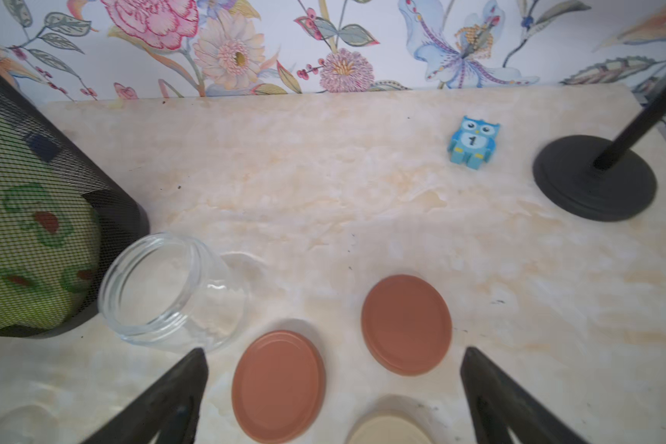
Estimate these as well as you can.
Operator: How far is the beige lid at (389, 438) displaced sideways from the gripper fingers? Tell me briefly.
Robot: 44 mm right or so.
Operator: Measured only along the gripper's pointing direction, how far away from the fingertips is the beige lid at (389, 438)? Tell me briefly.
Robot: That'd be 48 mm.
